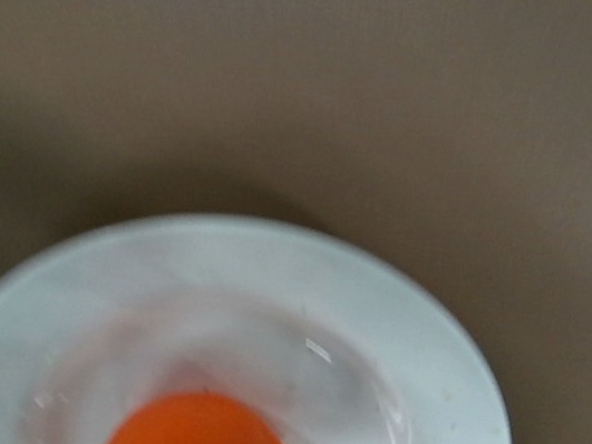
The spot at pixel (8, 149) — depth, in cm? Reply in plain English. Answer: I'd say 20.0 centimeters.
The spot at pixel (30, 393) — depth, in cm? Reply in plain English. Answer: I'd say 20.5 centimeters.
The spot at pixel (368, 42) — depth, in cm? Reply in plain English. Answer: I'd say 19.8 centimeters.
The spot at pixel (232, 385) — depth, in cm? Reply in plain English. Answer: I'd say 21.3 centimeters.
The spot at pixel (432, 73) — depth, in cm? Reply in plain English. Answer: I'd say 20.4 centimeters.
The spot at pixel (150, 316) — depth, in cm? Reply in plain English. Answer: I'd say 20.2 centimeters.
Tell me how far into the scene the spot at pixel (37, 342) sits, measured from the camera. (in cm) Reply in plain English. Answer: I'd say 19.7 centimeters.
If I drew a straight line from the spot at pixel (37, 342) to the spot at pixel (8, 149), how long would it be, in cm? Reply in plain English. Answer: Looks like 6.7 centimeters.
